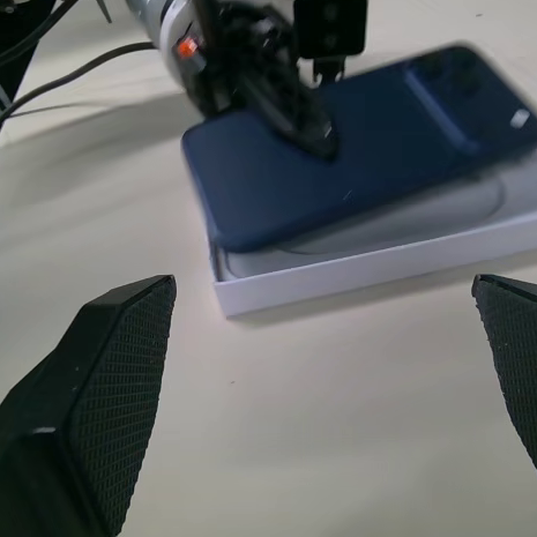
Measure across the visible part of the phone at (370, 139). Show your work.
Real size ≈ 15.8 cm
Edge pixels: (198, 195), (516, 93)
Size in pixels = √((516 − 198)² + (195 − 93)²) = 334 px
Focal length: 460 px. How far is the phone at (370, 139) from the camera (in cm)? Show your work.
Depth = focal length × real size ÷ size in pixels = 460 × 15.8 ÷ 334 = 21.8 cm
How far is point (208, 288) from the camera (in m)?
0.206
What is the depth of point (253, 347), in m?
0.181
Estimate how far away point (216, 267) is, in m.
0.207
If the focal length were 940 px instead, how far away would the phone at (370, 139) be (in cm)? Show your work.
Depth = focal length × real size ÷ size in pixels = 940 × 15.8 ÷ 334 = 44.5 cm
